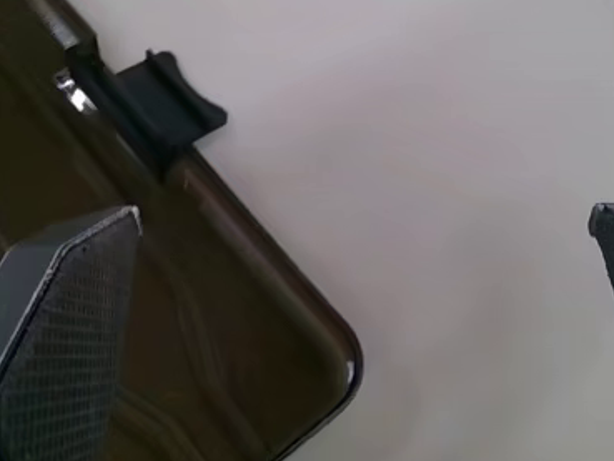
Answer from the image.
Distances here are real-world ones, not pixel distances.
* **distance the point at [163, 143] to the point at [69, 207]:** 3cm
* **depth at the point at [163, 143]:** 19cm
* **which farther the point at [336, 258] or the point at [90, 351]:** the point at [336, 258]
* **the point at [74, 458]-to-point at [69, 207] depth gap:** 10cm
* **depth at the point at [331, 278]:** 18cm
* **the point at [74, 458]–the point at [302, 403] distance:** 9cm
